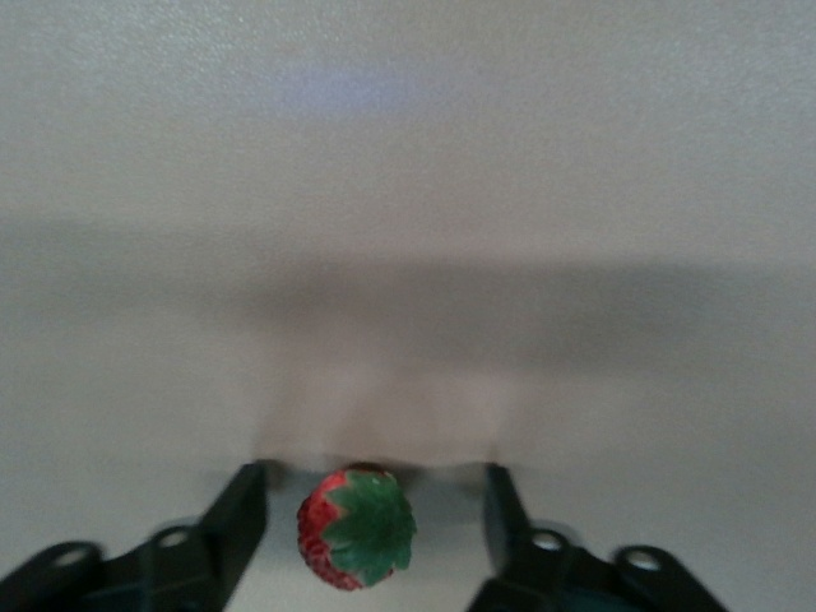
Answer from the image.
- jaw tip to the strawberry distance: 3 cm
